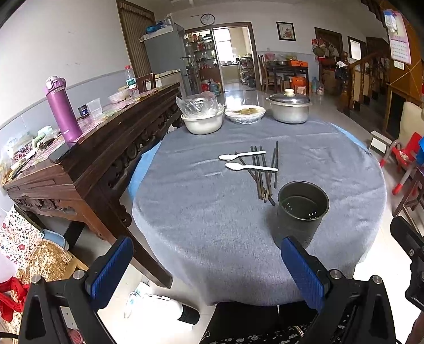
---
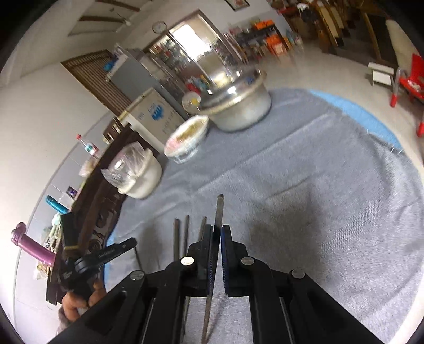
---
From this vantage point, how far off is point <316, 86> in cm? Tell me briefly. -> Estimated at 125.3 cm.
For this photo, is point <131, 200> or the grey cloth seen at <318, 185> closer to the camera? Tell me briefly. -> The nearer one is the grey cloth seen at <318, 185>.
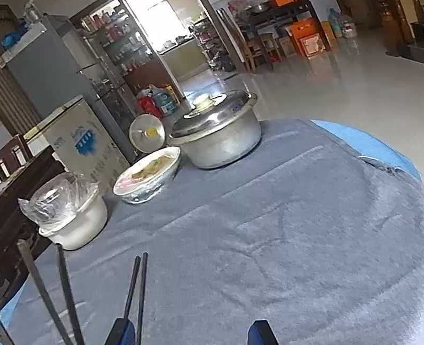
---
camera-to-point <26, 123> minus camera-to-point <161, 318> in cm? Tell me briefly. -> Close to 234.0 cm.
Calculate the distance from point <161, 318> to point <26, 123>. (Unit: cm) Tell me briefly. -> roughly 297.5 cm
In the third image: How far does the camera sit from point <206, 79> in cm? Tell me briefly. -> 504.1 cm, roughly.
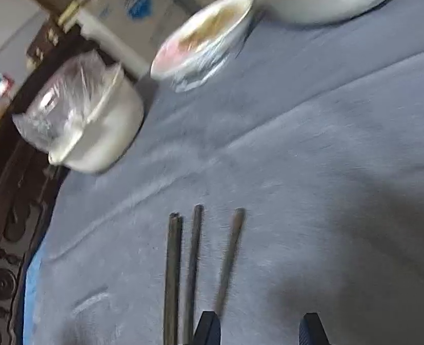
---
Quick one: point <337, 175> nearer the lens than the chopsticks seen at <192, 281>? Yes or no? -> yes
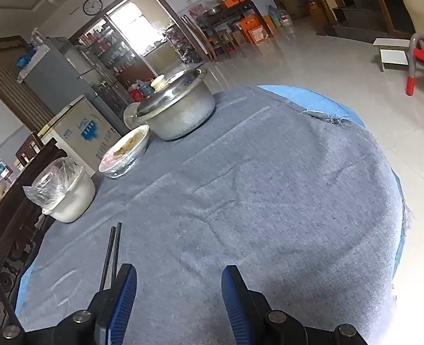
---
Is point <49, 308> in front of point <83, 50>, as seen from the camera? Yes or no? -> yes
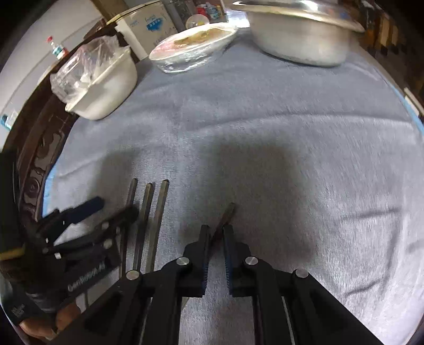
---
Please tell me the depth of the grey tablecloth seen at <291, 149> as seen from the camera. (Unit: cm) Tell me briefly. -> Its depth is about 13.5 cm.
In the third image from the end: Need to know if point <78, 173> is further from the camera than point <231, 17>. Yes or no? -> yes
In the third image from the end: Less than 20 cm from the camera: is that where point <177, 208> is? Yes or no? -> no
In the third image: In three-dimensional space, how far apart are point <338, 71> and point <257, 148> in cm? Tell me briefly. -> Looks like 269.2 cm.
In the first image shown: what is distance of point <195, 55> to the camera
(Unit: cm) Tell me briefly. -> About 394.5 cm from the camera.
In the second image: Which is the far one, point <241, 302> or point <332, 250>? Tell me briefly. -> Point <241, 302>.
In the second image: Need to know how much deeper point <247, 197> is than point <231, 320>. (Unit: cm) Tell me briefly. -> 11.2 cm farther.
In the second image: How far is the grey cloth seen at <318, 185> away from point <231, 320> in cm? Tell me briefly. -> About 23.3 cm, straight-line.
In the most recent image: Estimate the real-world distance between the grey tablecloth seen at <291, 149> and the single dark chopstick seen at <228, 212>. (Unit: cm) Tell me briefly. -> I'd say 8.1 cm.
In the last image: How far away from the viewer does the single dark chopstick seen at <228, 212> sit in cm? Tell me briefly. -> About 13.1 cm.
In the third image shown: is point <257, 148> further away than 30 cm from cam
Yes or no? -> yes
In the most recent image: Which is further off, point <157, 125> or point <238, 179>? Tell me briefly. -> Probably point <157, 125>.
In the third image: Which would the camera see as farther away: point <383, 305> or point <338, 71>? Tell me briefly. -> I'd go with point <338, 71>.
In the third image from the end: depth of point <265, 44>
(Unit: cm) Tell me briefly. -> The depth is 38.0 cm.
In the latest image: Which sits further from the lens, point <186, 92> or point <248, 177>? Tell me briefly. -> Point <186, 92> is further.
